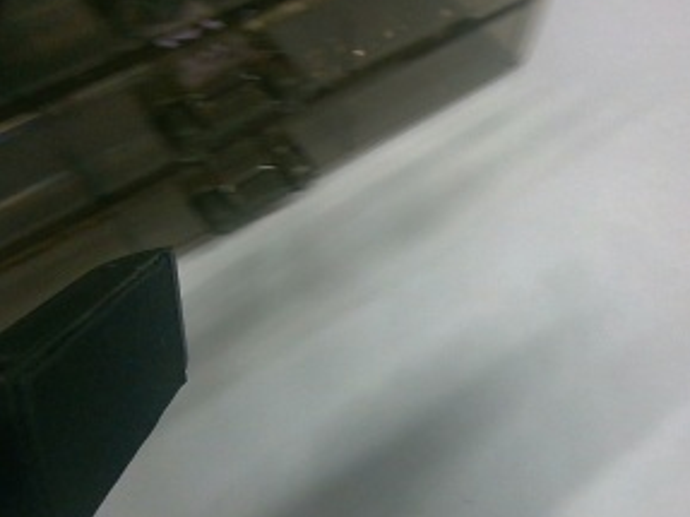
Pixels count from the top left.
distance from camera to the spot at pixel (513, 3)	16.4 centimetres
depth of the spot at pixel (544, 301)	15.6 centimetres
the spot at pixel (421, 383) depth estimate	14.6 centimetres
